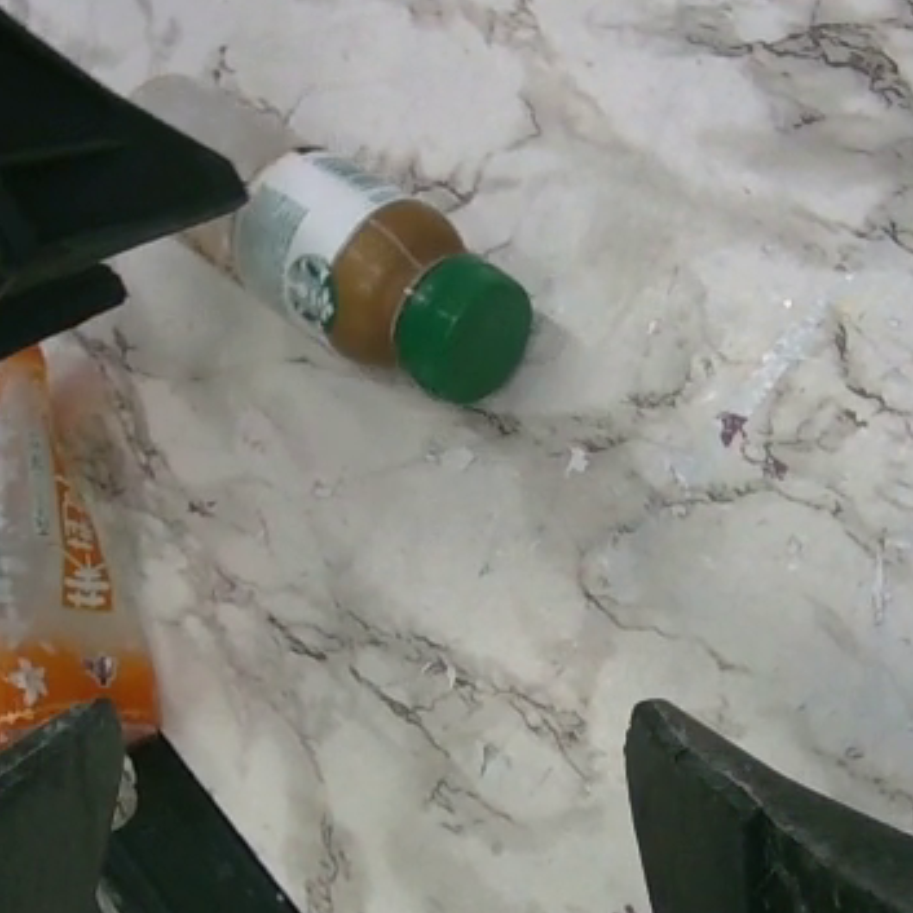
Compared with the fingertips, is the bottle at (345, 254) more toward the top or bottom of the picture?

Top.

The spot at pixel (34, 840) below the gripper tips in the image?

Yes.

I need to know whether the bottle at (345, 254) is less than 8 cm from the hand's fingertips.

No.

